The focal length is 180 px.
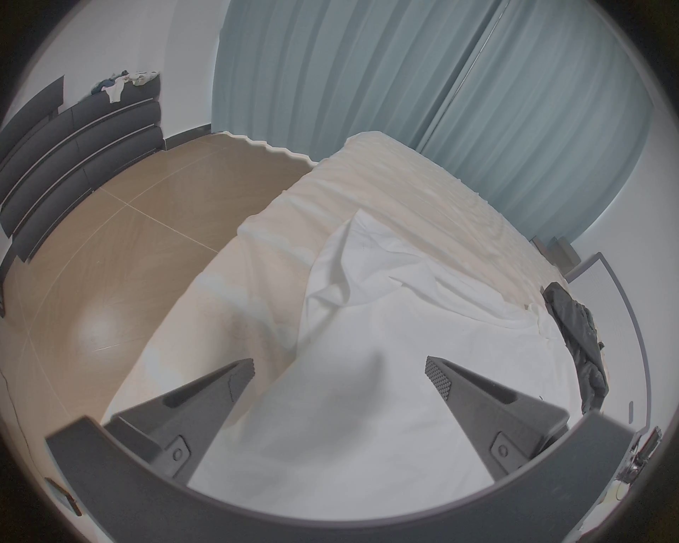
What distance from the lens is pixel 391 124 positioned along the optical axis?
0.930m

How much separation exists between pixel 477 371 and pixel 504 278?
280mm

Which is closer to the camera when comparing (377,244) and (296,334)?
(296,334)

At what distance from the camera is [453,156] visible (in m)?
0.931

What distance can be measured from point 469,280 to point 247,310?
27.9 cm

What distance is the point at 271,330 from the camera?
120mm

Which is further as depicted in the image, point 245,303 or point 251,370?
point 245,303

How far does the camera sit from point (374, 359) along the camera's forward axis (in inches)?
5.00

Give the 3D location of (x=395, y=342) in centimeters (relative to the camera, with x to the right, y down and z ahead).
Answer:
(4.7, 5.9, 14.1)

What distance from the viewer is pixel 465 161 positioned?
0.928 meters

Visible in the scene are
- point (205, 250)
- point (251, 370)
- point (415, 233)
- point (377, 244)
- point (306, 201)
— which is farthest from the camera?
point (205, 250)

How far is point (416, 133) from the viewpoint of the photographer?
3.021 feet

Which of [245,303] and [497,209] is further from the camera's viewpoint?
[497,209]

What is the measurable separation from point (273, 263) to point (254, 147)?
4.941 ft

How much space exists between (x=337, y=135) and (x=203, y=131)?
1.129 m

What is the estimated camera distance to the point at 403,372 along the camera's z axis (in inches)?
5.02

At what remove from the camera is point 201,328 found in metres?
0.109

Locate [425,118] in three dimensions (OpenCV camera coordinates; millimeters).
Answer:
(527, -918, 835)

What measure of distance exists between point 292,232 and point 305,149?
4.495 ft

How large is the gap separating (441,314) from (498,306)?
14.3 centimetres

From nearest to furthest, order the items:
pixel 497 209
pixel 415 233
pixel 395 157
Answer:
pixel 415 233 < pixel 395 157 < pixel 497 209

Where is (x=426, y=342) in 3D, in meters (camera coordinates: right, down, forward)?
(0.080, 0.066, 0.151)

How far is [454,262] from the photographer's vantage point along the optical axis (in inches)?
10.19
